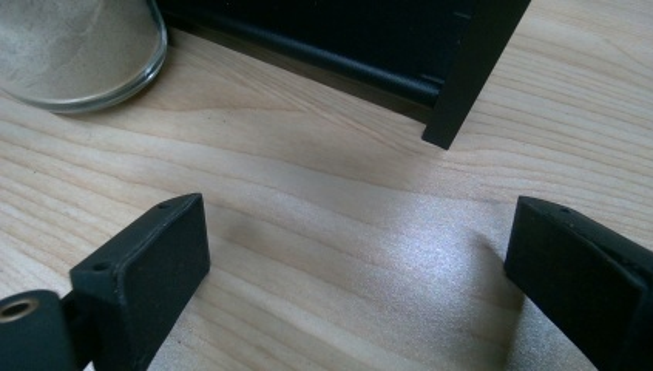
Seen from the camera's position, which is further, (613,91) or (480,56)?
(613,91)

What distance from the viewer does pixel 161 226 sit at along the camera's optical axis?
0.072 m

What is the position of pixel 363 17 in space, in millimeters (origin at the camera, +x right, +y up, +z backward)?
(18, 82, -164)

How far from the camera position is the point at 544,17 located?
18.8 centimetres

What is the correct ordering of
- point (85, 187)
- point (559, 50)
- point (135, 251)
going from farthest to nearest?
1. point (559, 50)
2. point (85, 187)
3. point (135, 251)

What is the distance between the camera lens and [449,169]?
14.1 cm

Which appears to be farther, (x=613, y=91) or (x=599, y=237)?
(x=613, y=91)

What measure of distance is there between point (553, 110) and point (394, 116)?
7.6cm

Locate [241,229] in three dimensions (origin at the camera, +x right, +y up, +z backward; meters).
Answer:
(-0.032, -0.017, -0.128)

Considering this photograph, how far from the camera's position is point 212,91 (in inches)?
6.32

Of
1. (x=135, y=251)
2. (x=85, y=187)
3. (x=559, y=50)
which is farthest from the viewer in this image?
(x=559, y=50)

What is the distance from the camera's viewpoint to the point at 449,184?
0.138 m

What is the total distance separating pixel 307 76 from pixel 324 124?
3.1 centimetres

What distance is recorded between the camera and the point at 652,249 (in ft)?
0.412

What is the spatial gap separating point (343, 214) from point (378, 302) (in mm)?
35

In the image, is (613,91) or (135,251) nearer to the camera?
(135,251)

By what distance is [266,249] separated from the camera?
0.408 feet

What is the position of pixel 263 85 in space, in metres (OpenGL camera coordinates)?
(-0.031, 0.048, -0.162)

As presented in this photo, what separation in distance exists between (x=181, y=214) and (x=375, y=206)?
0.251 ft

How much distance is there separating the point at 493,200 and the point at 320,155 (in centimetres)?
7.3

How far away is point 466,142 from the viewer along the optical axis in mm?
148

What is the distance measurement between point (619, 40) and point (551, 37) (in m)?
0.036

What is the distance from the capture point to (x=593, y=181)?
5.48 inches
